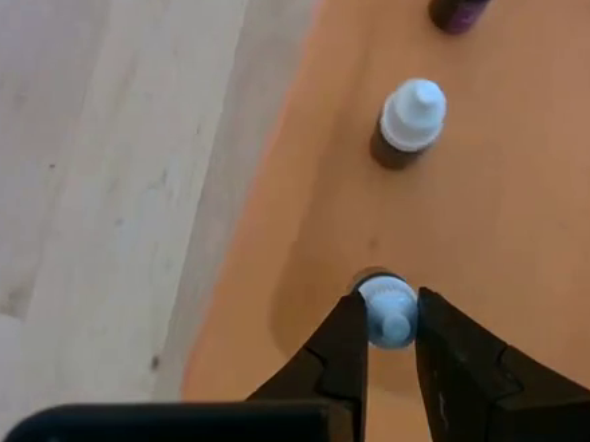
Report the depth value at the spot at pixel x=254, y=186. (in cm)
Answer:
15.7 centimetres
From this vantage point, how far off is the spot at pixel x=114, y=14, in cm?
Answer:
16.3 centimetres
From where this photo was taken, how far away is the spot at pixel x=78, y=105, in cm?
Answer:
16.1 centimetres
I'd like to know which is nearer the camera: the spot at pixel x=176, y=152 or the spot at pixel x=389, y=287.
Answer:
The spot at pixel x=389, y=287
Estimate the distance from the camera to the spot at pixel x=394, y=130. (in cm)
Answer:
13.9 centimetres
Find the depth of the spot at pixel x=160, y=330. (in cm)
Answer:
15.4 centimetres
